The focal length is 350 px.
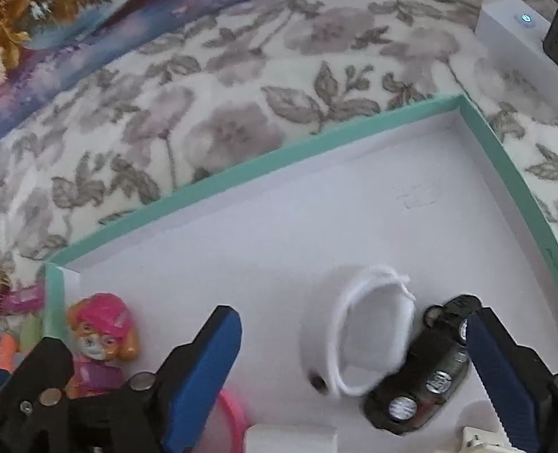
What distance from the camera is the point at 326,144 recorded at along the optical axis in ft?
0.63

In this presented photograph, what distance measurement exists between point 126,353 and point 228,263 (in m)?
0.09

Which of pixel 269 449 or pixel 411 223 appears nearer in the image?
pixel 269 449

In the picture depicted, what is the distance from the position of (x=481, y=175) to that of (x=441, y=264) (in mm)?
62

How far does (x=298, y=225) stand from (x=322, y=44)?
0.16m

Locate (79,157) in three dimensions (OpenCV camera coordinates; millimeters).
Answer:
(-188, -60, 284)

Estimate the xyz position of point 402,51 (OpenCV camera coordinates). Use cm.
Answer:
(9.0, -13.5, 23.3)

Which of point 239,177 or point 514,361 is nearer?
point 514,361

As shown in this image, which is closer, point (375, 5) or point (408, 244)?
point (408, 244)

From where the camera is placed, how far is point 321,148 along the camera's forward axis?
0.635 ft

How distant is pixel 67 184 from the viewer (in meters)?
0.28

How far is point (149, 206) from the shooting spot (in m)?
0.20

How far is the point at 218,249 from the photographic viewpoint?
209 mm

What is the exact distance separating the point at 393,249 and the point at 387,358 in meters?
0.07

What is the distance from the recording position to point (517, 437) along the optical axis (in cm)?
5.6

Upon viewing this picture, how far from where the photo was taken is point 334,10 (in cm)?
27.0

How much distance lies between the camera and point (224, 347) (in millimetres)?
100
